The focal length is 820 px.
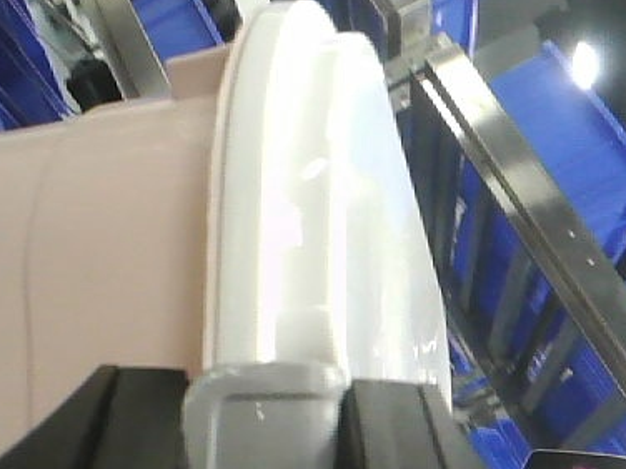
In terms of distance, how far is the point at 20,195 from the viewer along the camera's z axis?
0.157 m

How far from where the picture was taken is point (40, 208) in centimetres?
15.2

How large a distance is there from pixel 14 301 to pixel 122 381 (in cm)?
4.4

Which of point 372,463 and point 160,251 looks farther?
point 160,251

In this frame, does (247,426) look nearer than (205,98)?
Yes

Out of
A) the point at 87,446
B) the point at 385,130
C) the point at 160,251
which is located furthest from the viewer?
the point at 385,130

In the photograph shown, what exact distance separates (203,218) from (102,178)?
0.026 metres

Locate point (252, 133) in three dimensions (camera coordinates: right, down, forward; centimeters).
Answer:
(-0.9, -1.5, 12.6)

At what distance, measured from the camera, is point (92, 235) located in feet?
0.471

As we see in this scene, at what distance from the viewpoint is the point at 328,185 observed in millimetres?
128

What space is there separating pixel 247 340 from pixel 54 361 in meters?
0.043

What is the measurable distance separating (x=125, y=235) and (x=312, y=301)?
0.040 m

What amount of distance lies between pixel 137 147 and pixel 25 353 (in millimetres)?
43

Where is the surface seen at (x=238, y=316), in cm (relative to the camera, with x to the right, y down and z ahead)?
(-1.0, 1.2, 11.7)

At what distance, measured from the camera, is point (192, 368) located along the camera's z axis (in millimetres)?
141

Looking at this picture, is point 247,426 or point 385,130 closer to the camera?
point 247,426

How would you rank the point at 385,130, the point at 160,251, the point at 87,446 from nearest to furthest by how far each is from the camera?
the point at 87,446
the point at 160,251
the point at 385,130

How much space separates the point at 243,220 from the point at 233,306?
12mm

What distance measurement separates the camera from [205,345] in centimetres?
11.6

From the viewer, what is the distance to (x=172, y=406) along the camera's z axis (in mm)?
101

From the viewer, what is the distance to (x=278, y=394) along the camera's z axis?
4.21 inches

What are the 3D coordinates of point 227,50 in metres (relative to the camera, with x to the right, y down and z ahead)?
(-0.017, -0.037, 0.165)

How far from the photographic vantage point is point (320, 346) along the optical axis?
0.115m
